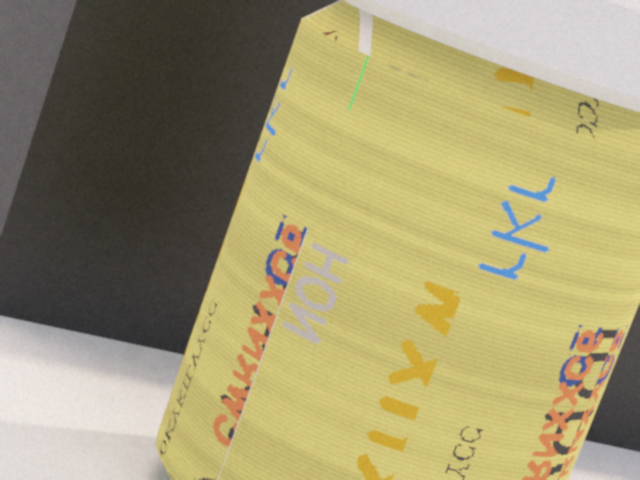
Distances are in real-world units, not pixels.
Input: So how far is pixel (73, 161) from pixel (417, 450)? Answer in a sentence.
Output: The actual distance between pixel (73, 161) and pixel (417, 450) is close to 11.0 cm.
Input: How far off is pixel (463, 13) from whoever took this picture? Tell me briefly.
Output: The depth of pixel (463, 13) is 22.8 cm.
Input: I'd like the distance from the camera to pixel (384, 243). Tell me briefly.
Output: Pixel (384, 243) sits 23.1 cm from the camera.
